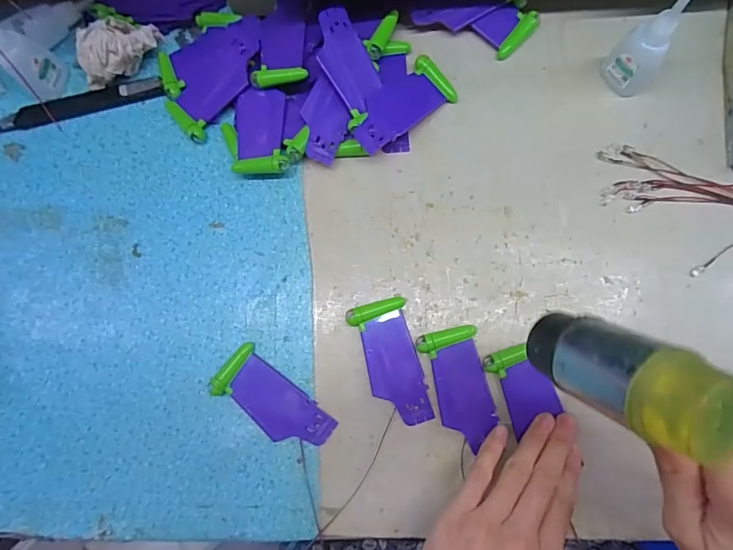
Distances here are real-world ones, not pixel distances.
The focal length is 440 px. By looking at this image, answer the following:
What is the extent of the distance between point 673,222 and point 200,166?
0.363 meters

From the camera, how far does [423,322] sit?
325mm

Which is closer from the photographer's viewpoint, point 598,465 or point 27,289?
point 598,465

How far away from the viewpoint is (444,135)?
0.346m

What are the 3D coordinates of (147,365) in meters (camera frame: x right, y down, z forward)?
(-0.164, 0.067, 0.332)

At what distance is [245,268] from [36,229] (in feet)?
0.562

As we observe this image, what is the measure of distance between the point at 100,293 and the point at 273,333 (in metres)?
0.139

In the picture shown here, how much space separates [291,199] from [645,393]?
26.9cm

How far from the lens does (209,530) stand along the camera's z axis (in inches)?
12.18

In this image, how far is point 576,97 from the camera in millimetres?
342

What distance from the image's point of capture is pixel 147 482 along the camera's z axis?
317 millimetres

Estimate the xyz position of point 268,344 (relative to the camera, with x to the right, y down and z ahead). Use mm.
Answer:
(-73, 52, 329)

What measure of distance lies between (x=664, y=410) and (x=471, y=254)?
200 mm

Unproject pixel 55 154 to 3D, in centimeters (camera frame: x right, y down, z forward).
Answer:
(-25.2, -9.8, 36.1)

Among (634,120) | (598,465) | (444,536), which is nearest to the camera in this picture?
(444,536)

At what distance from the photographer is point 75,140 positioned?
1.191 ft

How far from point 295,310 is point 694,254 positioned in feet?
0.964

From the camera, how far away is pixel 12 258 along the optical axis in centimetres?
34.9

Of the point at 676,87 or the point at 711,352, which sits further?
the point at 676,87

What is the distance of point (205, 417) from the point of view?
1.059 ft

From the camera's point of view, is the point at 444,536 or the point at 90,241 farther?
the point at 90,241

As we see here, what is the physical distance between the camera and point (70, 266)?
0.346 metres

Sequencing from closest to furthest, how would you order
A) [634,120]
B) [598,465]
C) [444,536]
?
[444,536] < [598,465] < [634,120]
